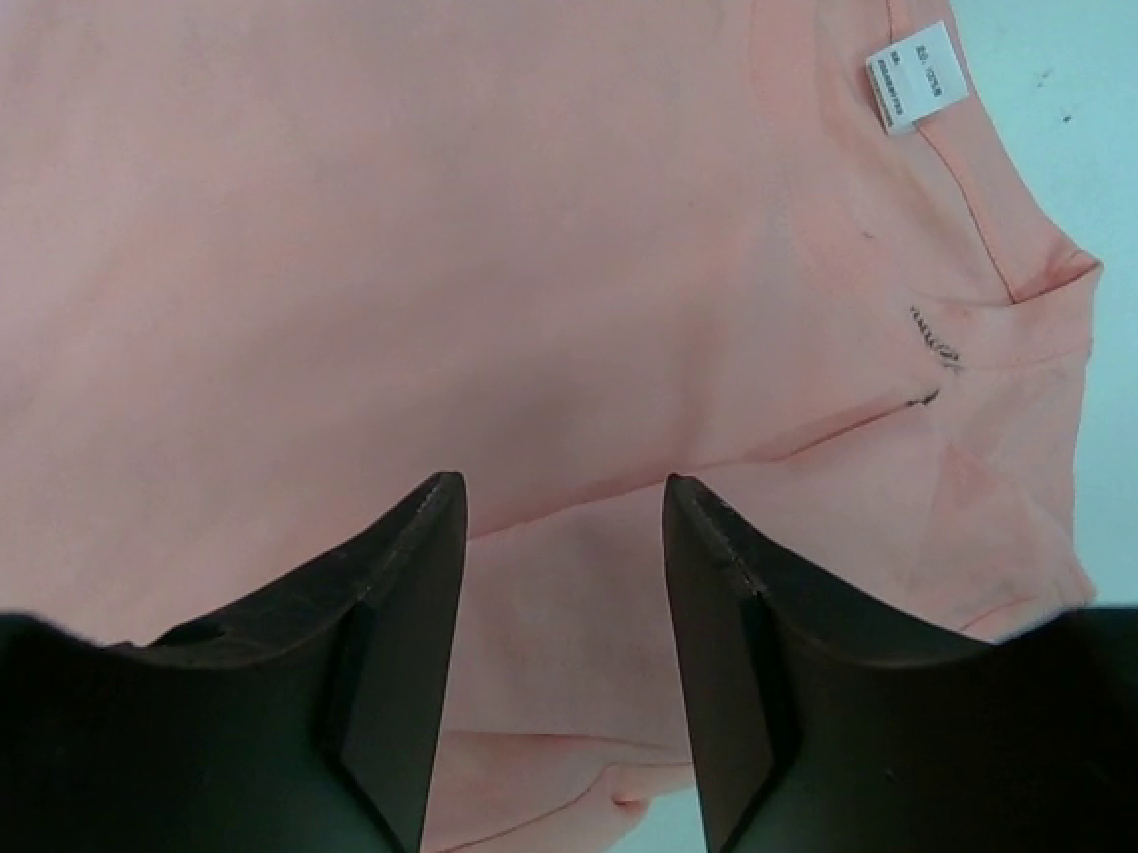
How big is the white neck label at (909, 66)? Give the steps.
Actual size ≈ 2.5 cm
Opposite edges: (898, 42), (932, 113)
Apparent size = √((932 - 898)² + (113 - 42)²) = 79 px
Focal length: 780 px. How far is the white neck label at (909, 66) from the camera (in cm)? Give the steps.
Distance = focal length × actual size / apparent size = 780 × 2.5 / 79 = 24.7 cm
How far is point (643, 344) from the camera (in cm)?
22.9
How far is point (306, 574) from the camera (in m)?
0.093
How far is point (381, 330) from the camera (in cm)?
21.2
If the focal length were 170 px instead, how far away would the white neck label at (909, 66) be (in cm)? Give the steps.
Distance = focal length × actual size / apparent size = 170 × 2.5 / 79 = 5.4 cm
